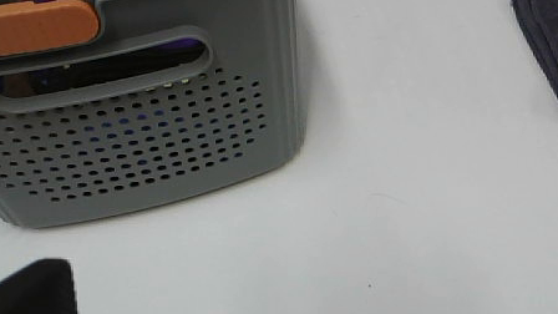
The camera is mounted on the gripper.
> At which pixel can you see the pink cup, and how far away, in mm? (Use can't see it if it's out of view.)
can't see it
